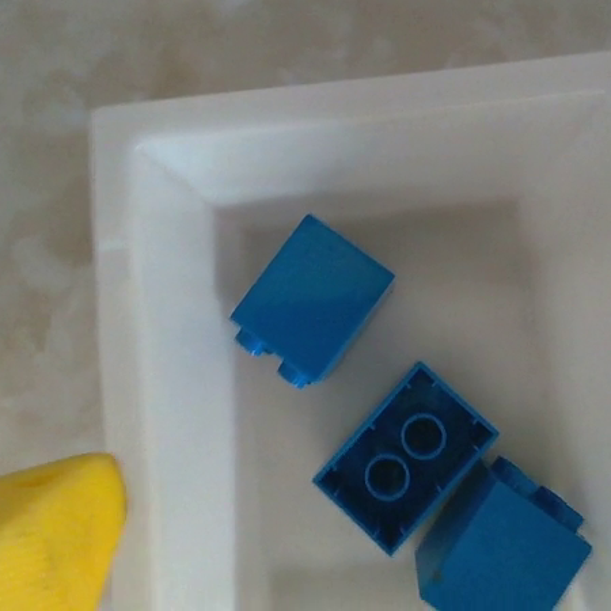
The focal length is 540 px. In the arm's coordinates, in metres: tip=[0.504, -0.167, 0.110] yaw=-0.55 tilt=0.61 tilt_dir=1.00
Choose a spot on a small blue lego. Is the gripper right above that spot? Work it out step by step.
Small blue lego: pixel (503, 549)
Where the gripper would land: (378, 438)
Offset right in the picture ≈ 0.035 m
Offset up in the picture ≈ -0.028 m
Picture right, in the arm's axes = (cos(yaw), sin(yaw)) = (cos(-0.55), sin(-0.55)) = (0.853, -0.523)
Picture up, in the arm's axes = (-sin(yaw), cos(yaw)) = (0.523, 0.853)
Move = offset right * picture right + offset up * picture up = 0.035 * (0.853, -0.523) + (-0.028) * (0.523, 0.853) = (0.015, -0.042) m
Goal = tip + move = (0.504, -0.167) + (0.015, -0.042) = (0.519, -0.209) m
Distance to move = sqrt(0.015^2 + (-0.042)^2) = 0.045 m
Lined up (within 0.02 m)? 0.045 >= 0.02, so no
